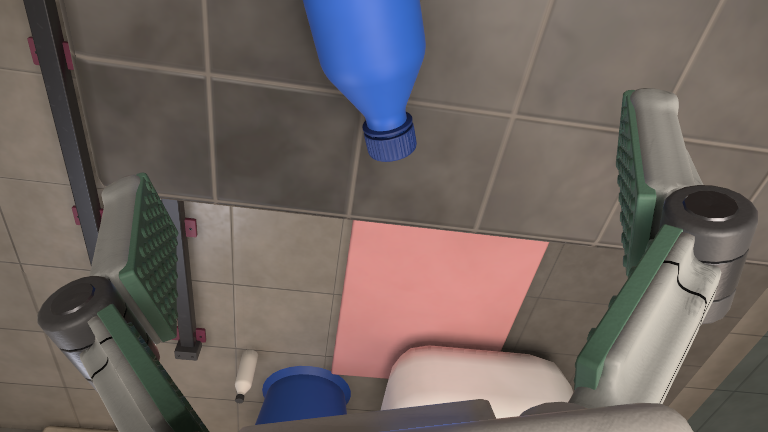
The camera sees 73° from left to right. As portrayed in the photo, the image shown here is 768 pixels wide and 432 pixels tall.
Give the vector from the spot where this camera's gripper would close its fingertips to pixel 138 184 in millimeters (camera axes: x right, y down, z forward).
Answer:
(-71, 6, -7)

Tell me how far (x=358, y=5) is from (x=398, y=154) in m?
0.085

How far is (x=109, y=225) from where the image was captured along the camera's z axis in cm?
13.5

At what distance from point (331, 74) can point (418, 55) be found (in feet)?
0.140

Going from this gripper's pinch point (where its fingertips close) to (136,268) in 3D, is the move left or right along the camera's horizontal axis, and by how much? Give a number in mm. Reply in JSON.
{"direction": "left", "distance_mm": 57}

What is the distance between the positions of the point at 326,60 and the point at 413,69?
42mm

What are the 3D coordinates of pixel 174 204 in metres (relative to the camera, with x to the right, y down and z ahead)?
(-0.532, -0.029, 1.317)

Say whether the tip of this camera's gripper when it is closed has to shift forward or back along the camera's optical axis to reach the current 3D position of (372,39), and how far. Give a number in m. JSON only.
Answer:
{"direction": "forward", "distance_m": 0.072}

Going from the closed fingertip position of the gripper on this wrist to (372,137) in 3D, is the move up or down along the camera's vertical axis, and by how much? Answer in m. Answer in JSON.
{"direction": "up", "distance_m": 0.028}

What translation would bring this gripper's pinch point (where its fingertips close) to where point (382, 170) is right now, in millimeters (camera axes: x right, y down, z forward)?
(0, -14, 177)

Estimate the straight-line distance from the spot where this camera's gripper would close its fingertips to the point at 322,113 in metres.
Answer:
0.163

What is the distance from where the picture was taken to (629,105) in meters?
0.136

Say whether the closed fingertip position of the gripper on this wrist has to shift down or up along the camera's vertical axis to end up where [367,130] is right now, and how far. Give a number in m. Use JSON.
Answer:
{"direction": "up", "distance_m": 0.031}

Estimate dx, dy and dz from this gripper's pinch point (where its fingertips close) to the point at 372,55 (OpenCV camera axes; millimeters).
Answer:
(-4, -58, 77)

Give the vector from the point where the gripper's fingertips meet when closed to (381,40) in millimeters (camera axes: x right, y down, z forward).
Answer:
(0, -63, 74)

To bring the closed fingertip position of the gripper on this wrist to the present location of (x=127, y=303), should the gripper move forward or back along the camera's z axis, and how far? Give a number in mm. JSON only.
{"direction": "back", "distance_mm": 35}

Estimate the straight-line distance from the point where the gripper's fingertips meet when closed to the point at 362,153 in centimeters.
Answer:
17.1

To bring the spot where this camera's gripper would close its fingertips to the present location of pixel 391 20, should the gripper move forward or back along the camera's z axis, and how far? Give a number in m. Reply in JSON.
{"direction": "forward", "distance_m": 0.071}

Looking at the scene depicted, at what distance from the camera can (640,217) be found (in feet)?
0.361

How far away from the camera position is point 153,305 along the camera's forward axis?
0.125 meters
